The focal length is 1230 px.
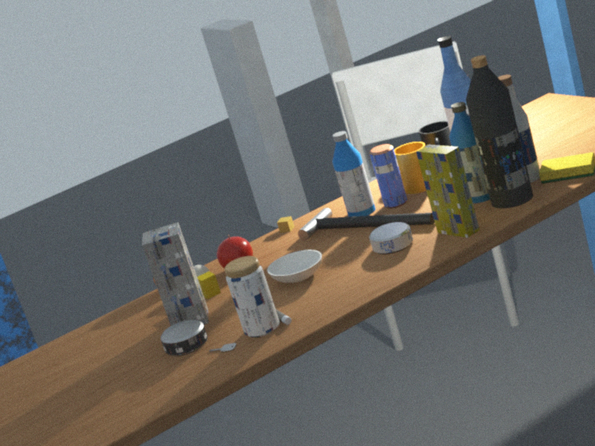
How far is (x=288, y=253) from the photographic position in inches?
100.25

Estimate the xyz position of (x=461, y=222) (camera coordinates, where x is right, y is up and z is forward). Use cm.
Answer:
(32.4, 0.1, 243.5)

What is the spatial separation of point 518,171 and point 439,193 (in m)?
0.180

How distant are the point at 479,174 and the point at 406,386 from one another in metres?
1.340

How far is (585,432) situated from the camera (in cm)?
327.3

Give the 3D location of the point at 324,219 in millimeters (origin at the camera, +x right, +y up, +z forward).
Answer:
(59, 7, 2695)

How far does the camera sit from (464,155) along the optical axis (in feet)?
8.407

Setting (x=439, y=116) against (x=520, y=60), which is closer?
(x=439, y=116)

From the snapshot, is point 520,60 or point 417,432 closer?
point 417,432

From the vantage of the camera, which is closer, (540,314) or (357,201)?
(357,201)

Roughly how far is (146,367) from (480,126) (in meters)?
0.814

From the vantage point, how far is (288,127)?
682.8 centimetres

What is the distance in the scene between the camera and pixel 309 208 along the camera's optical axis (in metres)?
5.304

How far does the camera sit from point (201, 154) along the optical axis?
6822mm

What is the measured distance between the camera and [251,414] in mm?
3887

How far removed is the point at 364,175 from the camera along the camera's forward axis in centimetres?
269.5

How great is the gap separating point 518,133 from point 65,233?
158.58 inches
